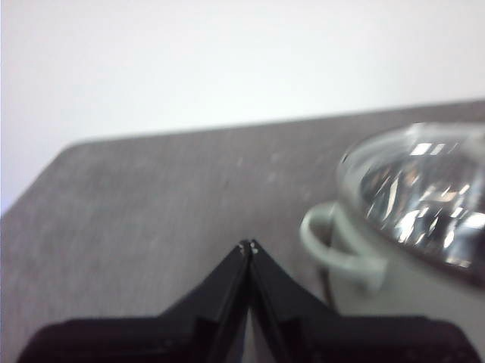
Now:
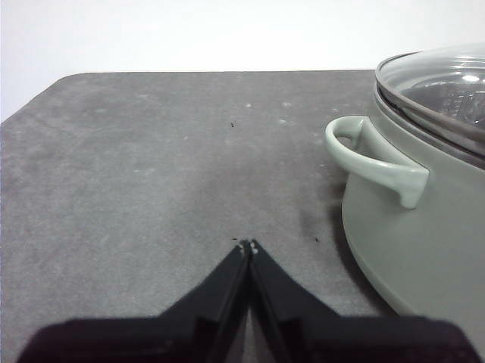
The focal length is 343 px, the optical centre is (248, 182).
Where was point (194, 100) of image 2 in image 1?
[189, 161]
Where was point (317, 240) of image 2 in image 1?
hidden
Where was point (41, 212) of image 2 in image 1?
[60, 292]
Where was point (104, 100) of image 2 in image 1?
[106, 168]
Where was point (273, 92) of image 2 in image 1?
[261, 146]
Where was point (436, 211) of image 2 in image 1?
[395, 289]
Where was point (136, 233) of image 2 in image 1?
[147, 306]
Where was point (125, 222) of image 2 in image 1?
[137, 296]
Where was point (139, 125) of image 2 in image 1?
[141, 192]
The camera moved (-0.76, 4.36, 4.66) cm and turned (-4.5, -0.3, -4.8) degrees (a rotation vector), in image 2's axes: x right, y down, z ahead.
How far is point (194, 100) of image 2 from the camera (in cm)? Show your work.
In image 1: (189, 161)
Lens distortion: small
Without the rotation = (189, 161) rotated by (4.5, 0.3, 4.8) degrees = (193, 129)
Disparity in y = 129 - 100 = 29 px
Pixels from centre = 129 - 182 = -53 px
Depth = (focal length * move down - pixels from centre * move ahead) / disparity = (343 * 4.36 - (-53) * 4.66) / 29 = (1495.48 - (-246.98)) / 29 = 1742.46 / 29 = 60.1 cm
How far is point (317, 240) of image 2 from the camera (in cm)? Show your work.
In image 1: hidden, so can't triangulate
Depth: about 30.9 cm
